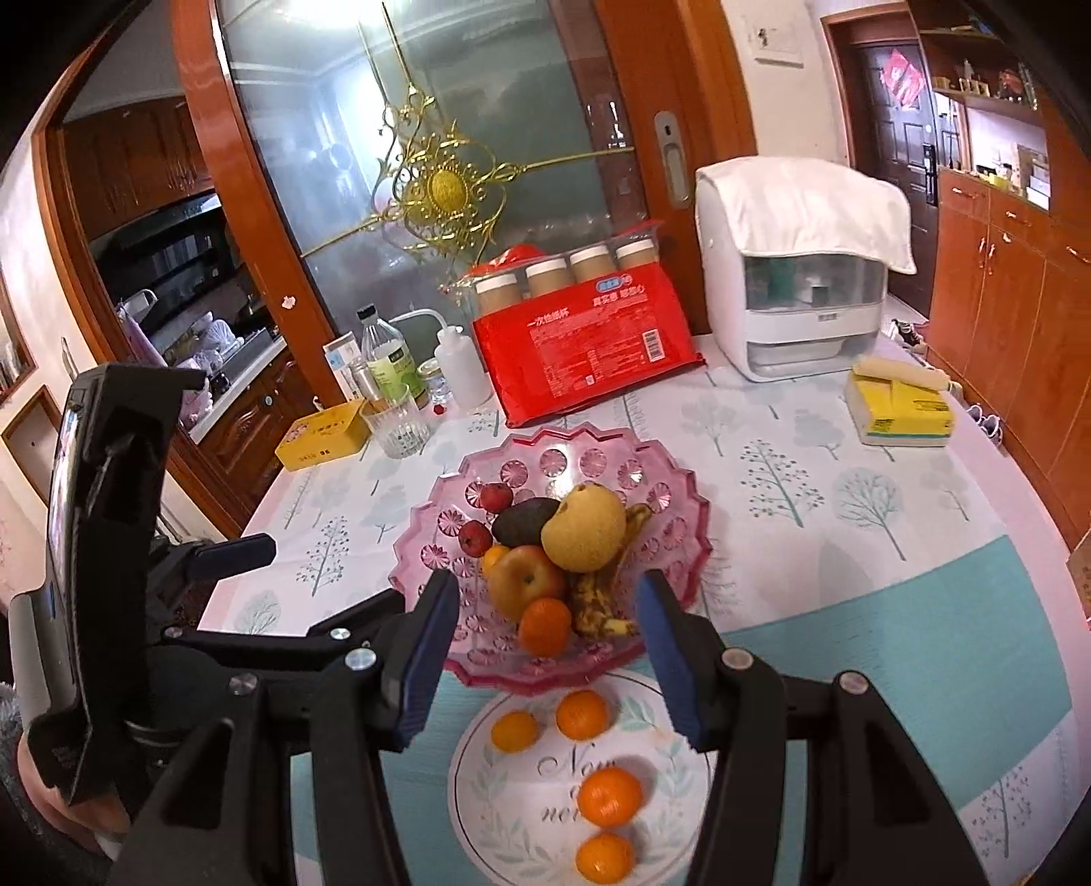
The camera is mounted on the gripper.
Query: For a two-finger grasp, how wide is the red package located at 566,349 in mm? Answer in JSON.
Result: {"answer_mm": 152}
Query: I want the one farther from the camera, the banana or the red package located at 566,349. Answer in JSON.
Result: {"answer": "red package"}
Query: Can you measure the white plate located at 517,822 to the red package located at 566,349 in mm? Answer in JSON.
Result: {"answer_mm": 510}
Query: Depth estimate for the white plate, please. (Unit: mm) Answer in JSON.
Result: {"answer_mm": 225}
